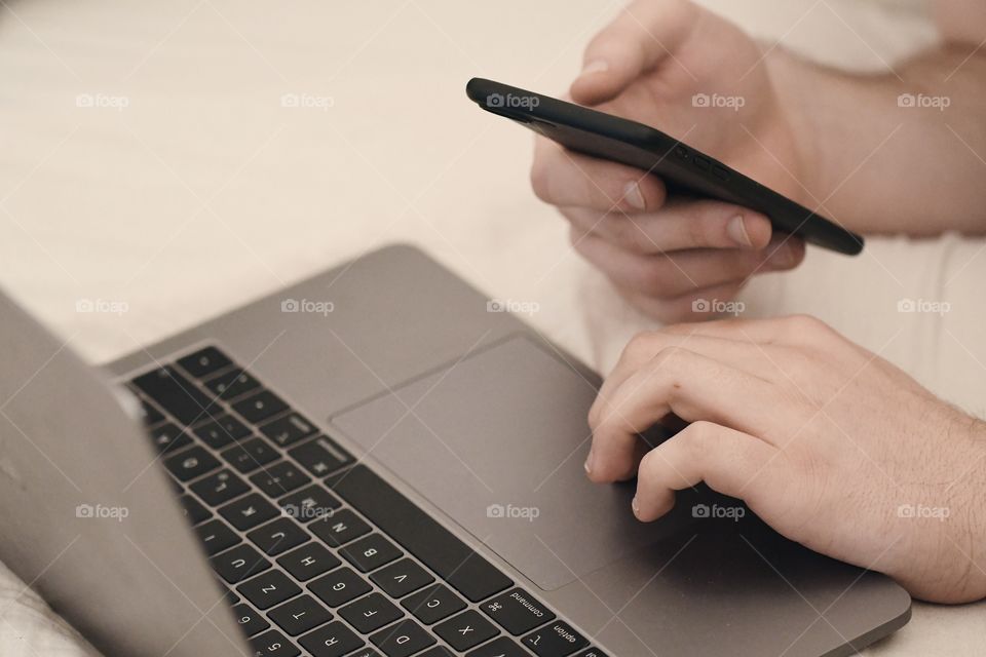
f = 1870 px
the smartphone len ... 155 mm.
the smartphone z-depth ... 683 mm.
